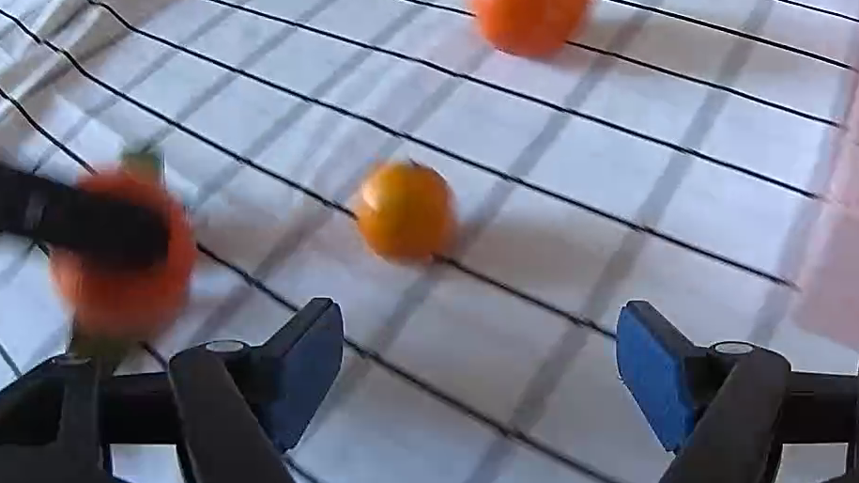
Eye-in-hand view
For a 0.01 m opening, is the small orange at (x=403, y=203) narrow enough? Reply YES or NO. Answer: NO.
